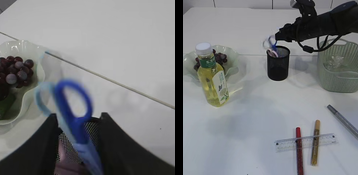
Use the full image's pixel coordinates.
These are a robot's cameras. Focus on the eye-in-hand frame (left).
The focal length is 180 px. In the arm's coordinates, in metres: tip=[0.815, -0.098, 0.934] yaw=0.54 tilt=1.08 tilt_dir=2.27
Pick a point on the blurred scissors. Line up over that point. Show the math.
Blurred scissors: at (72, 105)
Spot straight below the gripper: (109, 163)
Gap right in the image ~ -0.053 m
Gap up in the image ~ 0.098 m
Image right, in the arm's axes = (cos(yaw), sin(yaw)) = (cos(0.54), sin(0.54)) = (0.858, 0.514)
Image up, in the arm's axes = (-sin(yaw), cos(yaw)) = (-0.514, 0.858)
Move = gap right * image right + gap up * image up = -0.053 * (0.858, 0.514) + 0.098 * (-0.514, 0.858) = (-0.096, 0.057) m
Target = tip + move = (0.815, -0.098) + (-0.096, 0.057) = (0.719, -0.041) m
Distance to move = sqrt((-0.096)**2 + 0.057**2) = 0.112 m
Lined up before the move (within 0.02 m)? 0.112 >= 0.02, so no
